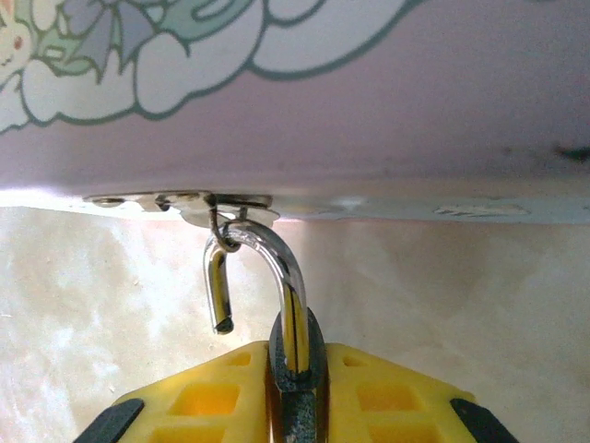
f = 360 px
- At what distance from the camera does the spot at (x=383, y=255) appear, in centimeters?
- About 10 centimeters.
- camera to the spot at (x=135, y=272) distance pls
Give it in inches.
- 6 inches.
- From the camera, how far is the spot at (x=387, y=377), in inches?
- Roughly 3 inches from the viewpoint.
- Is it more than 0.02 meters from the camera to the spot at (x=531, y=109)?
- yes
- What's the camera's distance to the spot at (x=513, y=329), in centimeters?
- Estimated at 9 centimeters.
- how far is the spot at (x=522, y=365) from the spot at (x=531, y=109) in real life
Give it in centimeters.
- Best guess: 8 centimeters.
